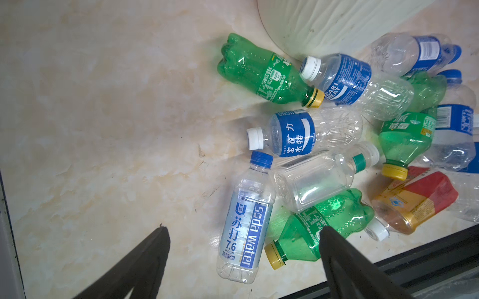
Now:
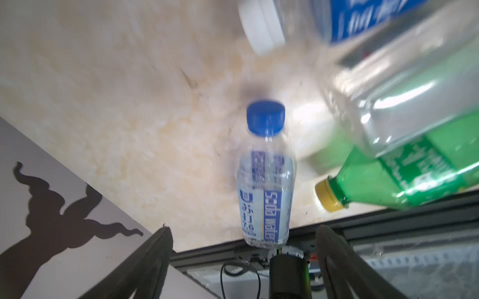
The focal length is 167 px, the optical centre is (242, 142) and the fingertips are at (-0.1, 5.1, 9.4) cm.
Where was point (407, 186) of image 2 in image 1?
[314, 238]
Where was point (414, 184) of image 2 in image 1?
[316, 236]
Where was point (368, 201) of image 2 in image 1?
[296, 256]
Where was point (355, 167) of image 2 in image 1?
[289, 229]
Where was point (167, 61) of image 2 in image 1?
[193, 137]
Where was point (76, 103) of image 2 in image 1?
[99, 136]
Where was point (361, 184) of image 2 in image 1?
[292, 241]
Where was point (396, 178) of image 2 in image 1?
[309, 232]
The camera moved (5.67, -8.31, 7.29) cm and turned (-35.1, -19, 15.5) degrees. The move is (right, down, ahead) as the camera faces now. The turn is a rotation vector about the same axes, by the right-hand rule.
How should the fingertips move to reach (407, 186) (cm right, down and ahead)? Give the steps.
In image 1: (314, 238)
Lens distortion: small, but non-square pixels can throw off triangulation
Depth ≈ 11.9 cm
Right of the camera ≈ 11.7 cm
Down from the camera ≈ 2.9 cm
From the fingertips = (right, down, depth) - fingertips = (11.7, 2.9, 11.9) - (-0.1, 5.1, 9.4) = (11.8, -2.2, 2.5) cm
If I closed now, would that point be between the fingertips? no
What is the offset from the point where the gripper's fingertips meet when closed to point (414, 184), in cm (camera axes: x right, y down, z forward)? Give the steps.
In image 1: (316, 236)
Lens distortion: small, but non-square pixels can throw off triangulation
Depth ≈ 11.7 cm
Right of the camera ≈ 12.0 cm
Down from the camera ≈ 2.7 cm
From the fingertips = (right, down, depth) - fingertips = (12.0, 2.7, 11.7) - (-0.1, 5.1, 9.4) = (12.1, -2.4, 2.3) cm
If I closed now, would that point be between the fingertips? no
